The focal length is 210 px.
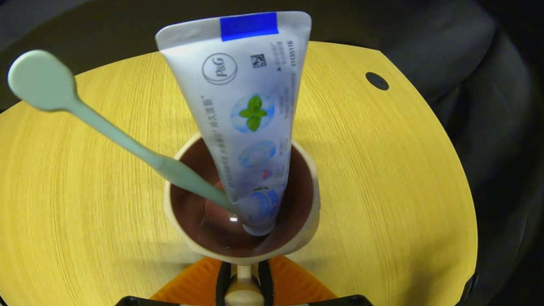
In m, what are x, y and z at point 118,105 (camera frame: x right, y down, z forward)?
(-0.205, -0.079, 0.220)

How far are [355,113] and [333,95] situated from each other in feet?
0.141

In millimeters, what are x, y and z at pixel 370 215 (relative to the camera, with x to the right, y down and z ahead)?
(116, 79, 213)

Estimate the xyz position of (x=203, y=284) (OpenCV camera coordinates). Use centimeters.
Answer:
(-3.2, 7.4, 7.9)

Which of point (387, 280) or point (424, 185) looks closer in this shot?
point (387, 280)

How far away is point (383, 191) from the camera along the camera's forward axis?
0.752 feet

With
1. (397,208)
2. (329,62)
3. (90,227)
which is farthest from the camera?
(329,62)

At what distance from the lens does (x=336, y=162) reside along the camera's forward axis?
0.775 feet

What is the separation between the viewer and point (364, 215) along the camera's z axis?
212 millimetres

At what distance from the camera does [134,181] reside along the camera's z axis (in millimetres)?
181

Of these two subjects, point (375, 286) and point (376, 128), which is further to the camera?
point (376, 128)

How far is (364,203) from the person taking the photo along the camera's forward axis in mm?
219

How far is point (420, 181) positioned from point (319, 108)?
193 millimetres

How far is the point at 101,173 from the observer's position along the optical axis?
0.178 meters

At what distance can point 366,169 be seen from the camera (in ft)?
0.783

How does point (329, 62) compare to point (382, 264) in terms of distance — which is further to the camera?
point (329, 62)

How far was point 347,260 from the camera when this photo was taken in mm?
187

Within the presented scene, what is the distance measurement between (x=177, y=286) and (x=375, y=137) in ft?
0.935

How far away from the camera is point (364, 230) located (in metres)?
0.204

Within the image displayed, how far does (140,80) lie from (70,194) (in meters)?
0.205

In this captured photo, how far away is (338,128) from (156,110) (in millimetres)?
230

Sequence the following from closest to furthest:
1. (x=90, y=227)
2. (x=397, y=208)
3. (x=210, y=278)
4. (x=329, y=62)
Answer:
1. (x=210, y=278)
2. (x=90, y=227)
3. (x=397, y=208)
4. (x=329, y=62)

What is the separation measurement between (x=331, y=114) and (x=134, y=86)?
27.9 centimetres
